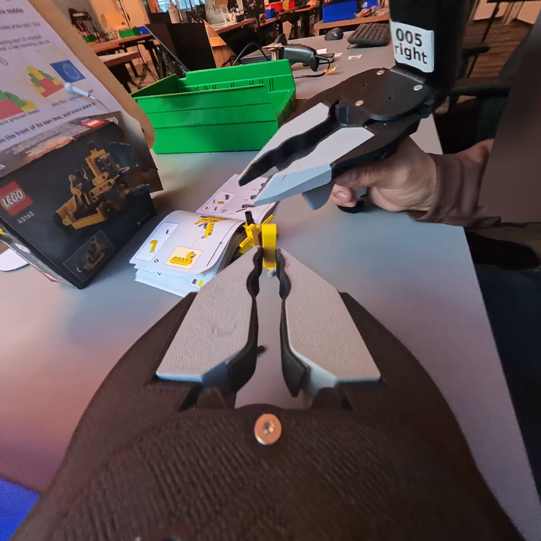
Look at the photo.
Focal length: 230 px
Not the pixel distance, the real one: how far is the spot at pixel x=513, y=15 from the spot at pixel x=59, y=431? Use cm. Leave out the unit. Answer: 820.4
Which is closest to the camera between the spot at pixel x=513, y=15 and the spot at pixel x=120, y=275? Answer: spot at pixel x=120, y=275
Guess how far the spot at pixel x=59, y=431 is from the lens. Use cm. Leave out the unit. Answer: 16.3
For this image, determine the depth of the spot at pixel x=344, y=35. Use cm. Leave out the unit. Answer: 113.8
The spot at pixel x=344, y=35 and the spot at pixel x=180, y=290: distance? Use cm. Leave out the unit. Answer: 157.3
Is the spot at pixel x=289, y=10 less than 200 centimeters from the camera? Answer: No.
